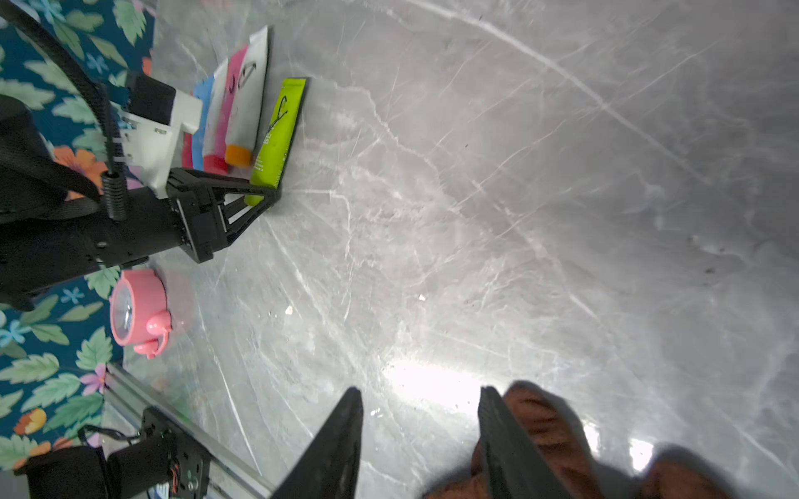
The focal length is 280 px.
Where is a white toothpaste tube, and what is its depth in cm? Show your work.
Location: (245, 113)
Opposite edges: (236, 166), (258, 31)
Apparent span = sqrt((258 - 236)^2 + (166 - 31)^2) = 137 px
Physical span ≈ 18.2 cm
Distance from the camera = focal length * physical span / apparent span = 280 * 18.2 / 137 = 37.2 cm
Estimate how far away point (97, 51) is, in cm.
55.1
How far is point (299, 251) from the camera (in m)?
0.331
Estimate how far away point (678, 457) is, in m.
0.163
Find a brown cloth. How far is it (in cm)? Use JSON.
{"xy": [672, 480], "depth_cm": 15.7}
